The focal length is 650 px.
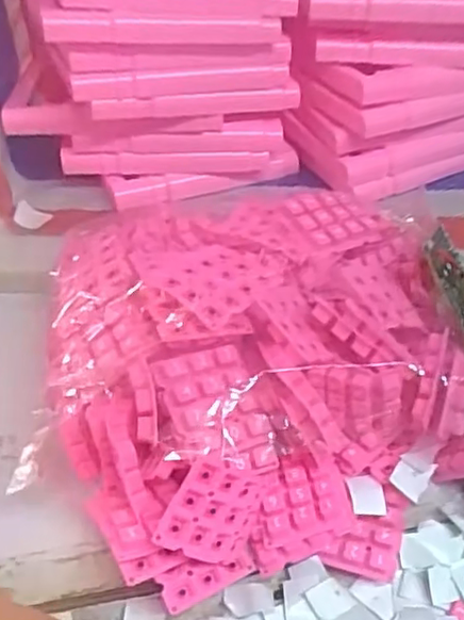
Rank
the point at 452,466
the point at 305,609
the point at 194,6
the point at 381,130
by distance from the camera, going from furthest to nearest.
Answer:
the point at 381,130 > the point at 194,6 > the point at 452,466 > the point at 305,609

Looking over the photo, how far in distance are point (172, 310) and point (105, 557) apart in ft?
0.460

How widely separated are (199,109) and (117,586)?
34.7 cm

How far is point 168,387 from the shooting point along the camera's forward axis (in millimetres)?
346

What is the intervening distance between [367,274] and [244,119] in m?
0.195

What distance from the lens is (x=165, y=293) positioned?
0.357 meters

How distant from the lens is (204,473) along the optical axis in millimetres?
319

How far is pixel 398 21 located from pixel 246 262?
261 mm

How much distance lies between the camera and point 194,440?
338 millimetres

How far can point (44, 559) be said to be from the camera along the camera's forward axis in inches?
13.90

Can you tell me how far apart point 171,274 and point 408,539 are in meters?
0.205

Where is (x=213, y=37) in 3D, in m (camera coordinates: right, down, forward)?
(-0.011, -0.189, 0.492)

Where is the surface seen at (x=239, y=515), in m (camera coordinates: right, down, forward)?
(0.004, 0.108, 0.335)

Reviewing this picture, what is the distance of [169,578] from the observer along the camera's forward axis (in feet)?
1.080

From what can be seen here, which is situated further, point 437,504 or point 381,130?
point 381,130

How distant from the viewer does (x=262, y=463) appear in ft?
1.128

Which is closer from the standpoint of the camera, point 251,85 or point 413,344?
point 413,344

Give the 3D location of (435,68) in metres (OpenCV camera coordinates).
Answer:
(0.165, -0.192, 0.539)

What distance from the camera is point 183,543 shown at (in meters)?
0.319

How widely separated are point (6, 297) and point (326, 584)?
0.308 metres

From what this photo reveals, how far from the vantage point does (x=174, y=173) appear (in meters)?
0.546

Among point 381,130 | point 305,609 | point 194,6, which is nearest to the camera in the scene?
point 305,609

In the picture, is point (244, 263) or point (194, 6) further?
point (194, 6)
